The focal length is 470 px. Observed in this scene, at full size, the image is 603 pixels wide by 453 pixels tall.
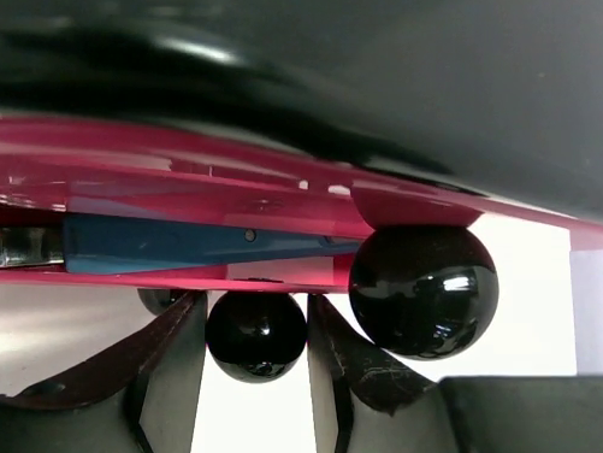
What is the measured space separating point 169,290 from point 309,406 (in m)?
0.139

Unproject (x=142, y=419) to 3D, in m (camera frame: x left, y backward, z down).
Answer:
(0.026, -0.074, 0.032)

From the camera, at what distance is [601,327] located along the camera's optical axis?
0.549 m

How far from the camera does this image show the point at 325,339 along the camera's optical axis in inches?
4.03

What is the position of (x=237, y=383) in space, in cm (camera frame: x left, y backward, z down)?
(3.4, -24.7, 8.4)

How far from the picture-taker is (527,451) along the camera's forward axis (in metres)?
0.032

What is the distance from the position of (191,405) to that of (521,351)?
0.420 m

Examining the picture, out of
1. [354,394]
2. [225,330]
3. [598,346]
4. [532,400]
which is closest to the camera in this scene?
[532,400]

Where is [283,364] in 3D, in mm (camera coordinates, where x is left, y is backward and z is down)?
(5, -131, 39)

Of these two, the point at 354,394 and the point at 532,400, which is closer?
the point at 532,400

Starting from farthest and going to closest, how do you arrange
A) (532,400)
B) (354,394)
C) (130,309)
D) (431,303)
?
(130,309)
(431,303)
(354,394)
(532,400)

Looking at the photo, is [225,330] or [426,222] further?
[225,330]

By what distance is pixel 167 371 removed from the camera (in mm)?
92

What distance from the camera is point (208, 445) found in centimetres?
23.2

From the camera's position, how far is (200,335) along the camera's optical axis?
0.426 feet

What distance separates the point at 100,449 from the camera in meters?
0.058

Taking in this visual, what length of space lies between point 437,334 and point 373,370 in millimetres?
16

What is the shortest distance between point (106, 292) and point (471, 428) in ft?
0.654

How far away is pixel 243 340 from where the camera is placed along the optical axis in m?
0.128

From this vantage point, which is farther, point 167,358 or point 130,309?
point 130,309

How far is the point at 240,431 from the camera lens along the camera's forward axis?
0.802 ft

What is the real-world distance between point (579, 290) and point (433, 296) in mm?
564

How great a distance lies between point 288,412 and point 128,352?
0.641ft
